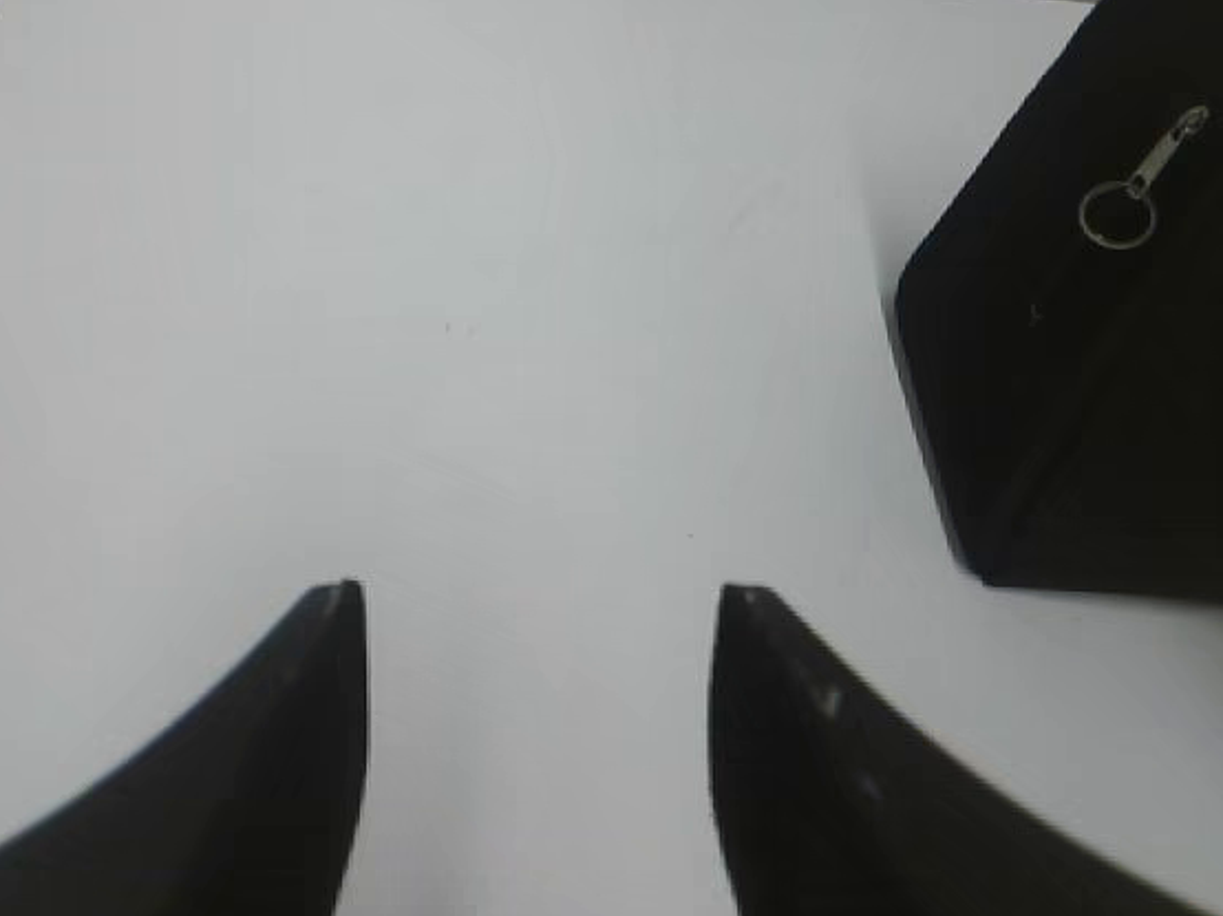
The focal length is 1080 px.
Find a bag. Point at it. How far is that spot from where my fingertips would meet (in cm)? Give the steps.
Where the fingertips would meet: pixel (536, 660), depth ~ 12.0 cm
Bag: pixel (1058, 305), depth ~ 37.2 cm
Ahead = object depth - fingertip depth = 37.2 - 12.0 = 25.2 cm
Right of the fingertips ~ 18.2 cm
Down from the fingertips ~ -5.5 cm
Straight-line distance = sqrt(ahead**2 + right**2 + down**2) = sqrt(25.2**2 + 18.2**2 + (-5.5)**2) = 31.6 cm
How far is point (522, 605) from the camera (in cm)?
38.2
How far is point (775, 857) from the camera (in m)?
0.09
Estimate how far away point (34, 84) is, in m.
0.58
